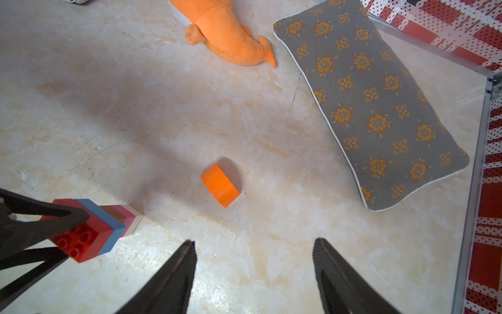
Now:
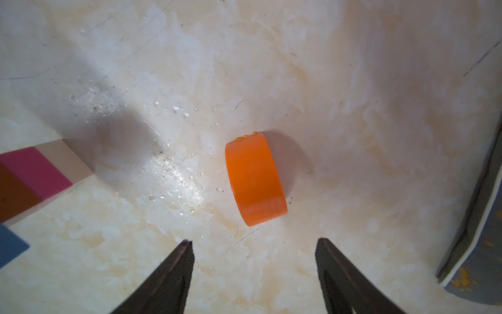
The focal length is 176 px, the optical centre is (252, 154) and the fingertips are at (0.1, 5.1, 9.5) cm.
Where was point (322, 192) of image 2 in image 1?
[259, 180]
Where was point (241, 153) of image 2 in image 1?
[210, 176]
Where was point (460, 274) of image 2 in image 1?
[363, 191]
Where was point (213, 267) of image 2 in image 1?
[217, 256]
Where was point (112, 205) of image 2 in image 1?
[153, 232]
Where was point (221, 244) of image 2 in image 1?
[217, 235]
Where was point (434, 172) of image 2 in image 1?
[310, 146]
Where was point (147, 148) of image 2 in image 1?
[166, 193]
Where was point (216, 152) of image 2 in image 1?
[198, 181]
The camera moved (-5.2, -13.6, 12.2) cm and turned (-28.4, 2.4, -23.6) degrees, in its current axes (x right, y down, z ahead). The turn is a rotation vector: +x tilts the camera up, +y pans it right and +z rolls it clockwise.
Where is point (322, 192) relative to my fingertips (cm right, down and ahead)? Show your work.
Same point in image 1: (259, 180)
Lens distortion: small
Corrected for the turn = (259, 180) rotated by (28.4, -2.4, 23.6) degrees = (259, 92)
Parallax in y = 92 - 192 = -100 px
Pixels from centre = 92 - 154 = -62 px
Depth = (focal length × move down - pixels from centre × move ahead) / parallax = (176 × (-13.6) - (-62) × 12.2) / (-100) = (-2393.6 - (-756.4)) / (-100) = -1637.2 / (-100) = 16.4 cm
Right of the camera ≈ 6.5 cm
Down from the camera ≈ 3.3 cm
From the fingertips = (right, down, depth) - fingertips = (6.5, 3.3, 16.4) - (0.1, 5.1, 9.5) = (6.4, -1.8, 6.9) cm
Between the fingers? no
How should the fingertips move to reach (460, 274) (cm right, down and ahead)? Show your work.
Same point in image 1: (363, 191)
Lens distortion: small
Corrected for the turn = (363, 191) rotated by (28.4, -2.4, 23.6) degrees = (344, 143)
Parallax in y = 143 - 274 = -131 px
Pixels from centre = 143 - 154 = -11 px
Depth = (focal length × move down - pixels from centre × move ahead) / parallax = (176 × (-13.6) - (-11) × 12.2) / (-131) = (-2393.6 - (-134.2)) / (-131) = -2259.4 / (-131) = 17.2 cm
Right of the camera ≈ 20.4 cm
Down from the camera ≈ 11.0 cm
From the fingertips = (right, down, depth) - fingertips = (20.4, 11.0, 17.2) - (0.1, 5.1, 9.5) = (20.3, 5.9, 7.7) cm
Between the fingers? no
